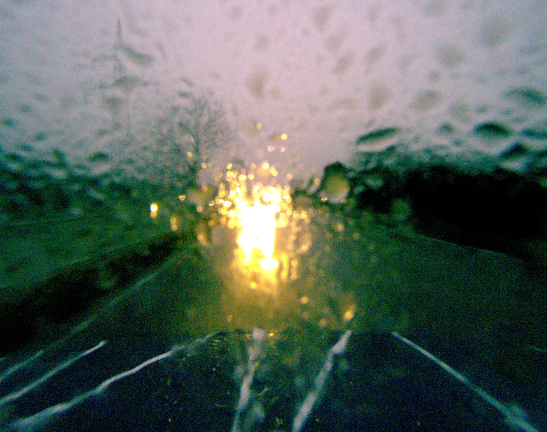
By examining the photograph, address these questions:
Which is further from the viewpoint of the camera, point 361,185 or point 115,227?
point 115,227

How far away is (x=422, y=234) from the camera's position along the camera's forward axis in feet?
33.9

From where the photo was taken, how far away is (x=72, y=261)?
64.8ft

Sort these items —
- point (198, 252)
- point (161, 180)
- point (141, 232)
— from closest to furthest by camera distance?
point (198, 252)
point (161, 180)
point (141, 232)

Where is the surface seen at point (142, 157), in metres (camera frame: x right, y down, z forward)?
(-10.94, -4.87, 21.03)

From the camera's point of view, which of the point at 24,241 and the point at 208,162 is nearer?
the point at 208,162

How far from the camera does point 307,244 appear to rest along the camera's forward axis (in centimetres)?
900

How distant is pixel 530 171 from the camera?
11.6 m

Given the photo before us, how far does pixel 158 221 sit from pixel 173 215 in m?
17.4

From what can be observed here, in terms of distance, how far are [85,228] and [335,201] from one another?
42715mm

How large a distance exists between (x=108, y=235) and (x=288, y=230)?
3278 centimetres

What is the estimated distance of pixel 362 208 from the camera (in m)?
27.0

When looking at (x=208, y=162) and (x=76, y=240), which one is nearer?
(x=208, y=162)

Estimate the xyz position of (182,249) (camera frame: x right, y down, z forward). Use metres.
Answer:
(-3.01, 1.09, 8.55)

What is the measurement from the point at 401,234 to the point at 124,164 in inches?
1717

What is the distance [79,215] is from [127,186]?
44.4 m

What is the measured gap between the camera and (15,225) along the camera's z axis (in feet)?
166

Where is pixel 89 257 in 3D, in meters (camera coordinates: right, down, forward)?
(-15.30, 3.40, 21.29)

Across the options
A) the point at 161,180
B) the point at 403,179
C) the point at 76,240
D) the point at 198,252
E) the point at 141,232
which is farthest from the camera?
the point at 141,232

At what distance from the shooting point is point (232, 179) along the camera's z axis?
5835 cm

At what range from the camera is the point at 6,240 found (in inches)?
1299

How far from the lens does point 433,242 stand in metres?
8.93

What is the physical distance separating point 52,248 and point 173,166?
17.2 meters
